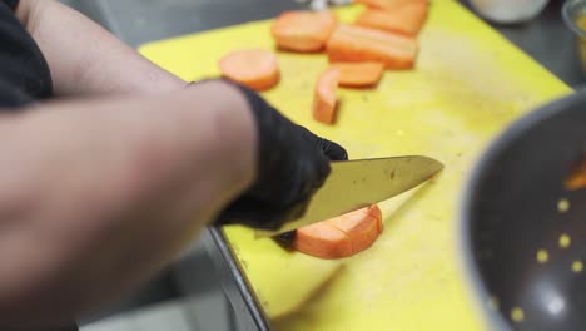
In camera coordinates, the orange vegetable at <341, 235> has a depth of 988 millimeters.
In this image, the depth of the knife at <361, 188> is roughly 968 millimeters.
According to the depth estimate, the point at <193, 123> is 680 millimeters from the camera.
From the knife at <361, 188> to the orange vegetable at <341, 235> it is 50 millimeters.
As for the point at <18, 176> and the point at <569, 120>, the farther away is the point at <569, 120>.
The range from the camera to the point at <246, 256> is 1013 millimeters.
